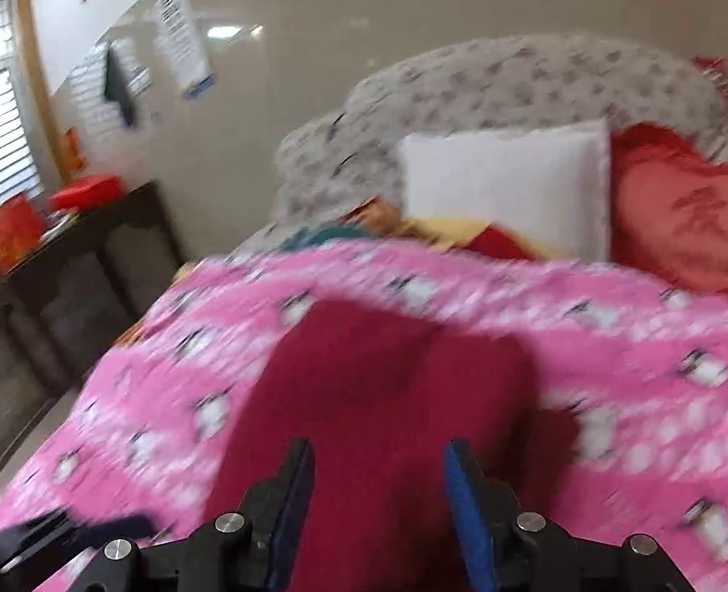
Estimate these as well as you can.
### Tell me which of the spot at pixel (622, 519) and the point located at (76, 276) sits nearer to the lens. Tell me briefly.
The spot at pixel (622, 519), by the look of it.

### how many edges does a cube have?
a cube has 12 edges.

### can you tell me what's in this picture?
it's a slightly blurry view of a bed with a pink patterned blanket, a dark red piece of fabric lying on it, pillows by a floral headboard, and black gripper jaws at the bottom.

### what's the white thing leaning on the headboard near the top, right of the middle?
it's a white pillow.

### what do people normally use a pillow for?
it's used to support your head while you sleep or rest.

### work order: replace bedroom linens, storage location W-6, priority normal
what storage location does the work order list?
W-6

